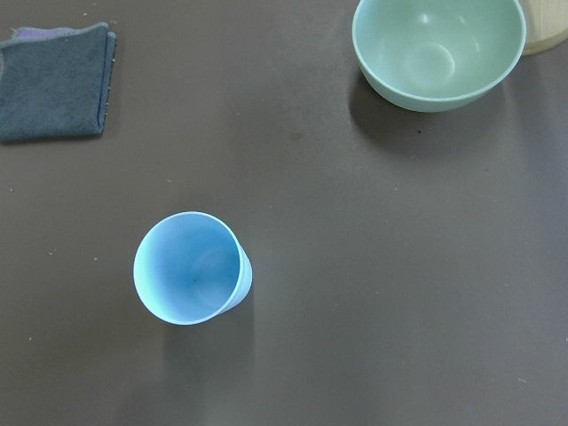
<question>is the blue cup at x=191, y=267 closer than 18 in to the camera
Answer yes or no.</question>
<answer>Yes.</answer>
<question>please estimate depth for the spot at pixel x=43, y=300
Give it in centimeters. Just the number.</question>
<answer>37.3</answer>
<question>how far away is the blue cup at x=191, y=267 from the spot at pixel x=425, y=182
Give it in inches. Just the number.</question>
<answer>8.5</answer>
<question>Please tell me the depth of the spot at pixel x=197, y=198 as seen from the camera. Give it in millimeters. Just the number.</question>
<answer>380</answer>
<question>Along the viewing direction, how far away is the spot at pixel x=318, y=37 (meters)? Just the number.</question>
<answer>0.406</answer>
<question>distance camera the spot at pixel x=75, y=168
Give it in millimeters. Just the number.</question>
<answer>404</answer>
